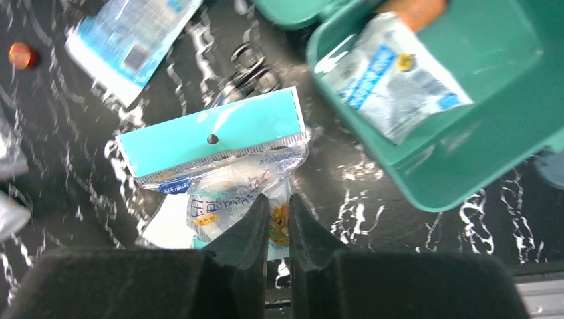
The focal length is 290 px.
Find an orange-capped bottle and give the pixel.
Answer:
[412,7]

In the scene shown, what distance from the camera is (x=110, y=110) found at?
33.4cm

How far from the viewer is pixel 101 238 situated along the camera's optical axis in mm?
368

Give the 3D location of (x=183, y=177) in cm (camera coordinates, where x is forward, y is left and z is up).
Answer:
(12.6, 4.4, -0.7)

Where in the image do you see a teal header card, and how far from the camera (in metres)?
(219, 153), 0.124 metres

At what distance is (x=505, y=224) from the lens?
0.33 m

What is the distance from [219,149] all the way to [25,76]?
0.36 meters

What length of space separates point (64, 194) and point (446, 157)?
1.429 ft

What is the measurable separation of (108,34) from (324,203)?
292 millimetres

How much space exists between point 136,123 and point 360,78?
0.26 metres

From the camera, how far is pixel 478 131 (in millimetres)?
259

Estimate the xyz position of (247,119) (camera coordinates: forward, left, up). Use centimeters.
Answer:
(12.0, 1.4, 1.8)

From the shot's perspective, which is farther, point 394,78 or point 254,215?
point 394,78

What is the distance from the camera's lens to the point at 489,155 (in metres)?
0.21

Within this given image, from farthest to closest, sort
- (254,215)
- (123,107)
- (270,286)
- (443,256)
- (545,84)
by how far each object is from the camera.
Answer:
(270,286)
(123,107)
(545,84)
(254,215)
(443,256)

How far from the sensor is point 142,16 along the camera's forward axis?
0.925 ft

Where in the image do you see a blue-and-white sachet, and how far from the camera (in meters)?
(392, 73), 0.262 meters

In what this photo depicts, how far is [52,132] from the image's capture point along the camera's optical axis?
34.3 cm

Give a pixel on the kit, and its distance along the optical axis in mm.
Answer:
(465, 133), 273 mm

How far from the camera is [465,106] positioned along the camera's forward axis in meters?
0.31

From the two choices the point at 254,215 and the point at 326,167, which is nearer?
the point at 254,215
